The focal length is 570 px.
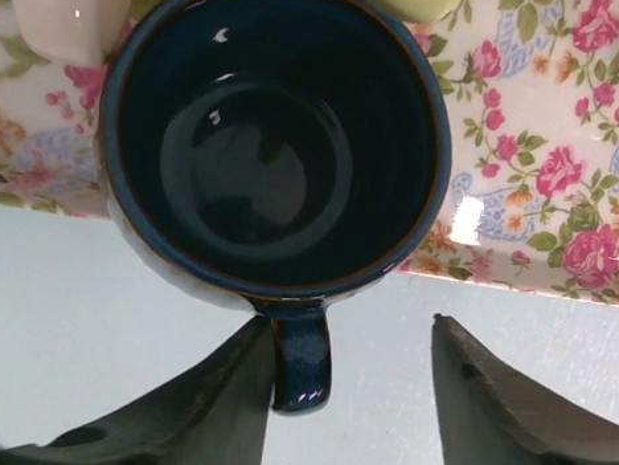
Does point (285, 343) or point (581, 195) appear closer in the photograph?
point (285, 343)

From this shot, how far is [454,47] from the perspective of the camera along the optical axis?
0.634ft

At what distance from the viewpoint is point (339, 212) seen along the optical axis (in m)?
0.16

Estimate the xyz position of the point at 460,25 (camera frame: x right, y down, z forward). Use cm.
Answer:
(5.2, -7.0, 19.2)

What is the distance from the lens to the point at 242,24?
0.458 feet

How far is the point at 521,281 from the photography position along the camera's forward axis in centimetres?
20.9

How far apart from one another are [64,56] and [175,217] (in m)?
0.04

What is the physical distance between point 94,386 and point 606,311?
0.21 metres

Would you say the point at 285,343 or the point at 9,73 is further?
the point at 9,73

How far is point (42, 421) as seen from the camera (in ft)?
0.69

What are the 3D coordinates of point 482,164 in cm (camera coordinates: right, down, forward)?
(6.4, -2.5, 20.6)

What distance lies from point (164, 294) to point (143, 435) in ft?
0.44

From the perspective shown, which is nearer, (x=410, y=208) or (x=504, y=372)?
(x=504, y=372)

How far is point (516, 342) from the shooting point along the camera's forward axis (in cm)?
23.2

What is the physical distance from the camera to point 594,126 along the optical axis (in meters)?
0.21

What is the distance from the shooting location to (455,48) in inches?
7.61

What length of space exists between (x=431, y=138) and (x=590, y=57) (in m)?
0.11

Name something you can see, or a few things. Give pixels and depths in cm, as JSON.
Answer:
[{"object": "floral tray", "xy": [587, 224], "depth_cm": 21.9}, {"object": "dark blue mug", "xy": [277, 156], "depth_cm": 16.0}]
